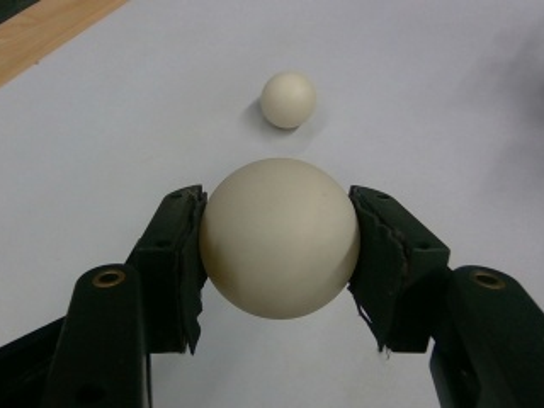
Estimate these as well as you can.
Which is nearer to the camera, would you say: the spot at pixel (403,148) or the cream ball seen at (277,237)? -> the cream ball seen at (277,237)
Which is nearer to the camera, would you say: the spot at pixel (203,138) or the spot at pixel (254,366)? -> the spot at pixel (254,366)
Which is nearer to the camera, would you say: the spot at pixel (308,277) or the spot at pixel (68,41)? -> the spot at pixel (308,277)
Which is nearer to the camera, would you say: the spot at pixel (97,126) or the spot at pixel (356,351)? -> the spot at pixel (356,351)
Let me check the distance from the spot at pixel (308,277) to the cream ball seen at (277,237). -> 11 millimeters
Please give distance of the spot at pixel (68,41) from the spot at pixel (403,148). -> 296 millimeters
